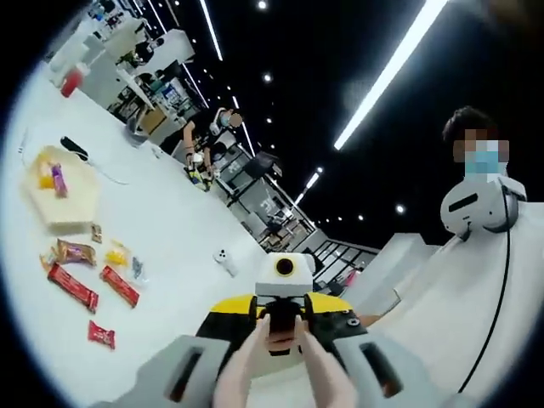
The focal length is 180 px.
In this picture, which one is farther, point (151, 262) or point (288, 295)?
point (151, 262)

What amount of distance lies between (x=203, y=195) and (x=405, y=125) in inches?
95.17

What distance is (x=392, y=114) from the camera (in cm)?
170.7

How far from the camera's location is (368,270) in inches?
102.78

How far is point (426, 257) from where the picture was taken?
1.88 m

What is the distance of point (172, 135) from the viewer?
1.31 meters

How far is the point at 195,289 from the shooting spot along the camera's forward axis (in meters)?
0.42

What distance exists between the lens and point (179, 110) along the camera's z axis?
14.473 ft

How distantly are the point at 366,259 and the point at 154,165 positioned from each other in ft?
16.50

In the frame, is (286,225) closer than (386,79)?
No

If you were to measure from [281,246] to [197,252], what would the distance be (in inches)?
200.41

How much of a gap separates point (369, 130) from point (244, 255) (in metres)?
2.50

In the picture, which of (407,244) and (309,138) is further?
(309,138)

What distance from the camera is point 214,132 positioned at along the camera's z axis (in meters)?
1.47

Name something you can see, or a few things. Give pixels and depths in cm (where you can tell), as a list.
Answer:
- white counter (170,229): 53.2 cm
- brown packet (76,252)
- tan container (55,191)
- small red packet (100,334)

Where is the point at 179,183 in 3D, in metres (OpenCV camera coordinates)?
(-0.614, -0.171, 0.995)

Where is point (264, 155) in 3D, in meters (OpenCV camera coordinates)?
(-0.165, -0.695, 2.178)

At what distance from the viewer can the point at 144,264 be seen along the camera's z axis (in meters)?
0.31
